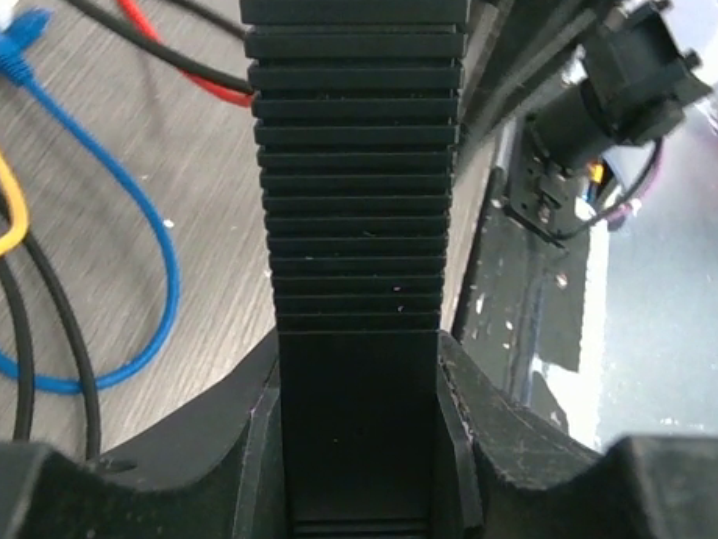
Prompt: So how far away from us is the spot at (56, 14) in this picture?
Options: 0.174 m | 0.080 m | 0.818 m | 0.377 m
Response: 0.377 m

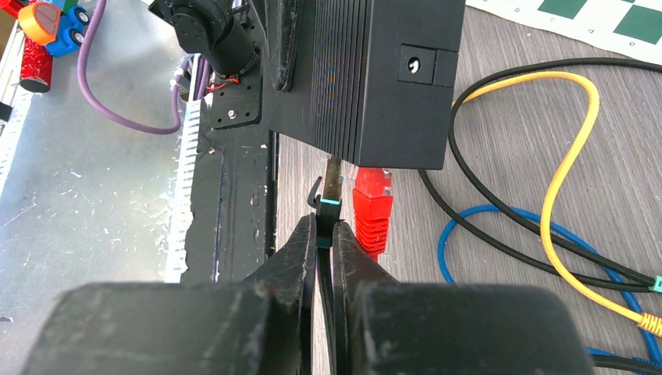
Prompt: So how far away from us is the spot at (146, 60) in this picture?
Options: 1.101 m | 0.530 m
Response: 0.530 m

